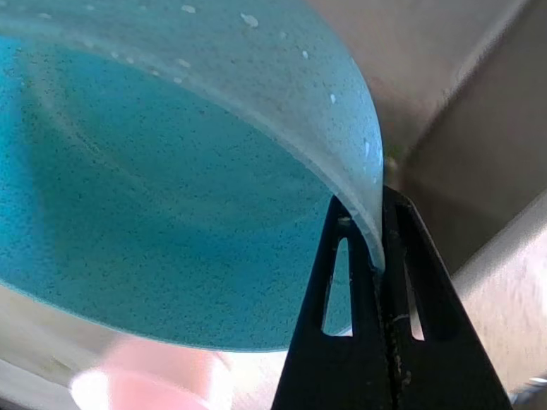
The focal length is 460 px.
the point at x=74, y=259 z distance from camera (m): 0.169
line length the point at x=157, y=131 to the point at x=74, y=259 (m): 0.054
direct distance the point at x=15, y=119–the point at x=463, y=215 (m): 0.265
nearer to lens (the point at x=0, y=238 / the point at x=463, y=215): point at x=0, y=238
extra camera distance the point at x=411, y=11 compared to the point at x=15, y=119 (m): 0.234
